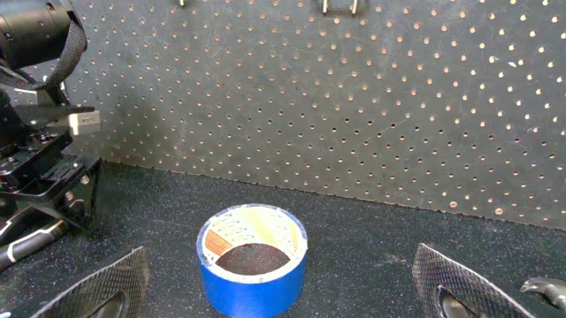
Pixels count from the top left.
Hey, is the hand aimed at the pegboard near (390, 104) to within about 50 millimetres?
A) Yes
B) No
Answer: B
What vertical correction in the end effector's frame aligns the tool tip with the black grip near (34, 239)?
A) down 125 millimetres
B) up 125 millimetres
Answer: A
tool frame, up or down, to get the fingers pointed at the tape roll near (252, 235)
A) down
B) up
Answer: A
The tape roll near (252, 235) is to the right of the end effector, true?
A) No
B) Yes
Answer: A
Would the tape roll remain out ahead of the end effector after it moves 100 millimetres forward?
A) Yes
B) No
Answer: A
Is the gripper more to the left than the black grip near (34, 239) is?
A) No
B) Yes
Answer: A
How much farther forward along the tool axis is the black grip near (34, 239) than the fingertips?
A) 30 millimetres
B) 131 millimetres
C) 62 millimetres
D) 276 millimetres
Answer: B
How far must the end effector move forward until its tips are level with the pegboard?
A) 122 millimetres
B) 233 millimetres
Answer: B
